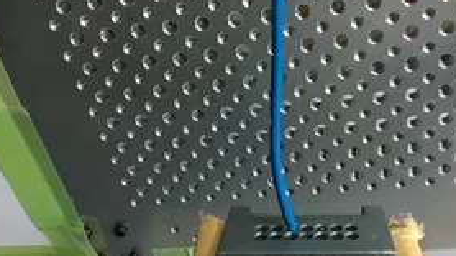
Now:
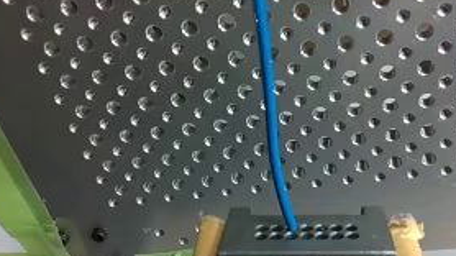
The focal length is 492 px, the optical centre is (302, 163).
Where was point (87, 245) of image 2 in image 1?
[109, 239]
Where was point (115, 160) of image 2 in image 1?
[139, 165]
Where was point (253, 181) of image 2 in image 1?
[260, 186]
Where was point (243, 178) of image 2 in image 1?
[251, 183]
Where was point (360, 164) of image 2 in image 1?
[355, 174]
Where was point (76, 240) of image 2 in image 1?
[98, 235]
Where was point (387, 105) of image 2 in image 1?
[380, 124]
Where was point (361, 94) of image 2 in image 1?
[358, 114]
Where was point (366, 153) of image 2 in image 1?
[361, 165]
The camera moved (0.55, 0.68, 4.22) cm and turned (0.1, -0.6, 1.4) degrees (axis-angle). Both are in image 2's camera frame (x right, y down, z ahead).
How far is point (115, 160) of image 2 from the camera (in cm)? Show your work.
Match in image 1: (139, 165)
Lens distortion: small
Corrected for the turn = (139, 165) rotated by (-0.1, 0.6, -1.4) degrees = (145, 170)
Parallax in x = 145 - 115 = 30 px
Pixels from centre = 145 - 302 = -157 px
Depth = (focal length * move right - pixels from centre * move ahead) / parallax = (492 * 0.55 - (-157) * 4.22) / 30 = (270.6 - (-662.54)) / 30 = 933.14 / 30 = 31.1 cm
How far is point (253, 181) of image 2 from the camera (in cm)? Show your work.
Match in image 1: (260, 186)
Lens distortion: small
Corrected for the turn = (260, 186) rotated by (-0.1, 0.6, -1.4) degrees = (266, 188)
Parallax in x = 266 - 253 = 13 px
Pixels from centre = 266 - 302 = -36 px
Depth = (focal length * move right - pixels from centre * move ahead) / parallax = (492 * 0.55 - (-36) * 4.22) / 13 = (270.6 - (-151.92)) / 13 = 422.52 / 13 = 32.5 cm
